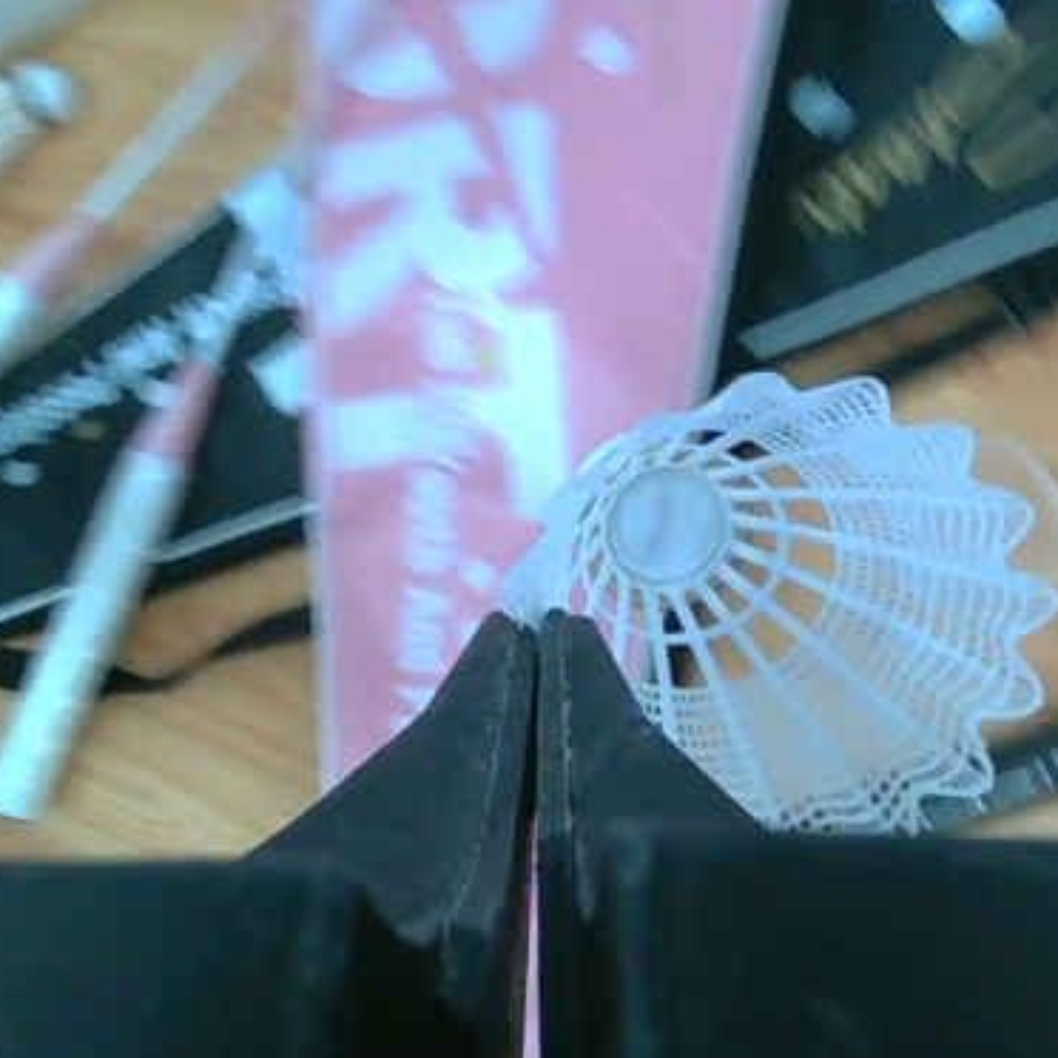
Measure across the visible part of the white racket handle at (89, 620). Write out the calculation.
Real size ≈ 16.2 cm
Endpoints: (6, 814), (161, 456)
Apparent size = √((161 - 6)² + (814 - 456)²) = 390 px
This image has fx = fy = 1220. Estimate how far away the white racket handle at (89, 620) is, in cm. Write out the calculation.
Depth = focal length · real size / apparent size = 1220 · 16.2 / 390 = 50.7 cm
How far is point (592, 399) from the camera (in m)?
0.473
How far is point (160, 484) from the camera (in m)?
0.511
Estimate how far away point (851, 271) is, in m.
0.465
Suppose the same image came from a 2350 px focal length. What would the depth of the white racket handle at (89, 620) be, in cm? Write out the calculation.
Depth = focal length · real size / apparent size = 2350 · 16.2 / 390 = 97.6 cm
